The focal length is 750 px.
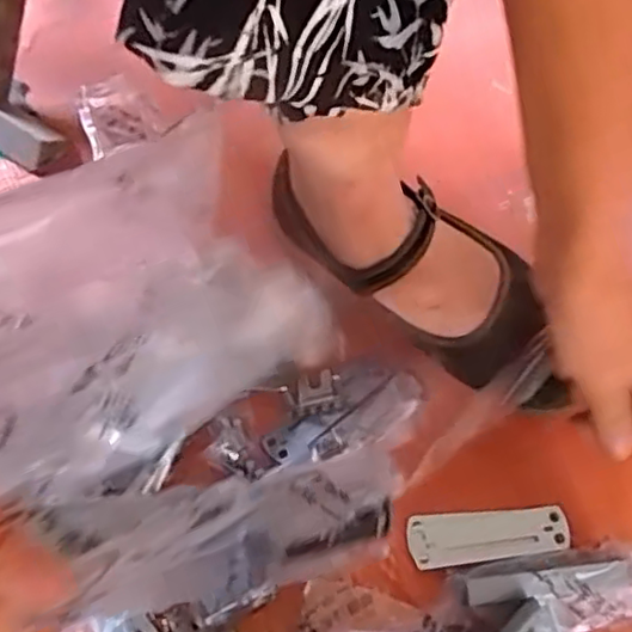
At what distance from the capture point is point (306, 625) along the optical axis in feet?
1.39

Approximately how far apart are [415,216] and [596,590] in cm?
24.4

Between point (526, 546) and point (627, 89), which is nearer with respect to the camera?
point (627, 89)

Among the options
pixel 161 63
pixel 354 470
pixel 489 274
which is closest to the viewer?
pixel 161 63

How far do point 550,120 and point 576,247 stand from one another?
0.06 metres

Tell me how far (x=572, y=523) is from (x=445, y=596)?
9.4cm

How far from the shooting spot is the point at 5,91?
62.1 centimetres

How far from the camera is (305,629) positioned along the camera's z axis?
0.42m

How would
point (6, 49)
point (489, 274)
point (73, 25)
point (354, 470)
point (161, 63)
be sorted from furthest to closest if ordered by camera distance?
point (73, 25), point (6, 49), point (489, 274), point (354, 470), point (161, 63)

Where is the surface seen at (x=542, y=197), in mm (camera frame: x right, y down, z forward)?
(108, -56, 356)

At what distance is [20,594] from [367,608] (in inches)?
10.18

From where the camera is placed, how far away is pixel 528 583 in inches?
15.79

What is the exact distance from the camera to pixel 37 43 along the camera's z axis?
2.176 ft

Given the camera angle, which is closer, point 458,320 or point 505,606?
point 505,606

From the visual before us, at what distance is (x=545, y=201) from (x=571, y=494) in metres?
0.20

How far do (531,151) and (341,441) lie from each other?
0.664 feet

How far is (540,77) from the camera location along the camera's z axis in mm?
336

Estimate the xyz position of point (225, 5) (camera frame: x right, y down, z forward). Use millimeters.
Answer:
(-26, -91, 227)

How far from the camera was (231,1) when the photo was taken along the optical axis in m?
0.23

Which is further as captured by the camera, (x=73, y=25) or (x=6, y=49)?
(x=73, y=25)

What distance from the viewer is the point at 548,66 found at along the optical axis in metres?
0.33

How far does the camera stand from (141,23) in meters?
0.23

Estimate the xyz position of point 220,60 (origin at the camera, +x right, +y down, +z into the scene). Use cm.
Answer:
(-2.9, -7.8, 23.5)
